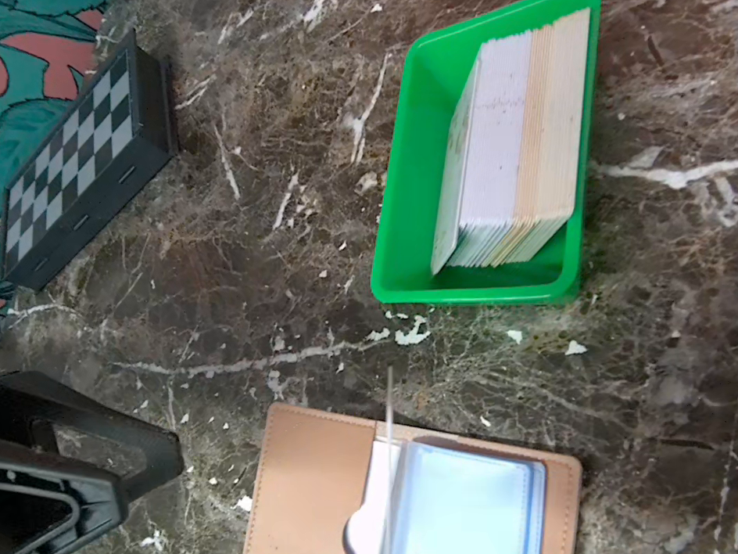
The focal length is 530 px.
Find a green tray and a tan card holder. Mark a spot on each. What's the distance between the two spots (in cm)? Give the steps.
Green tray: pixel (442, 55), depth: about 26.7 cm
Tan card holder: pixel (317, 447), depth: about 26.8 cm
Offset in the image plane: about 19.7 cm
Depth offset = 26.8 - 26.7 = 0.1 cm
Total distance = sqrt(offset in the image plane^2 + depth offset^2) = sqrt(19.7^2 + 0.1^2) = 19.7 cm
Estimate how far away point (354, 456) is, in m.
0.263
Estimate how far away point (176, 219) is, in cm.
44.0
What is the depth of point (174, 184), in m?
0.455
